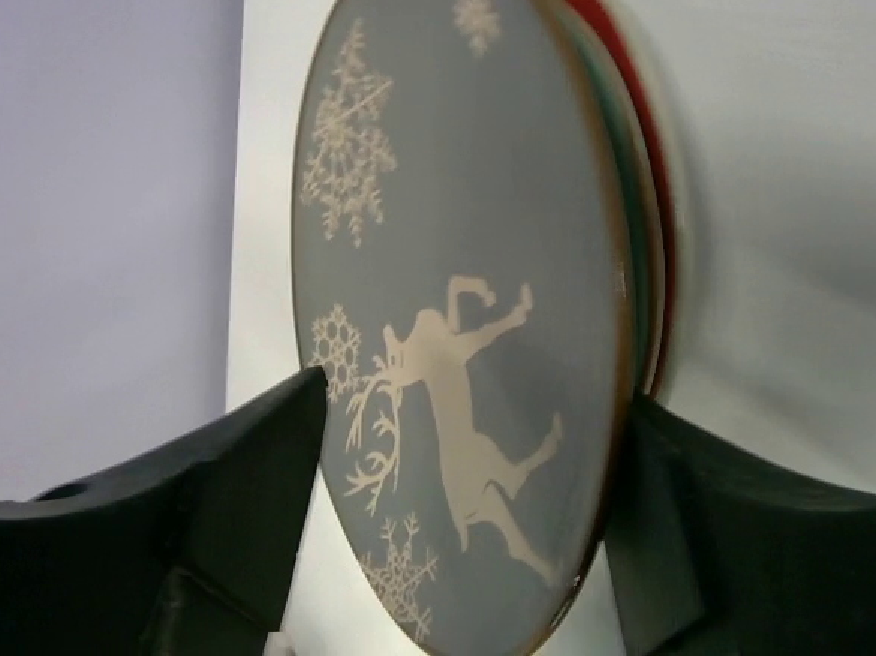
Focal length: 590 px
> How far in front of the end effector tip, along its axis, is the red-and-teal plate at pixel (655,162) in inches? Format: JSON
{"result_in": 2}
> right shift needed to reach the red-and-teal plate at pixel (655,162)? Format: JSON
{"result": true}
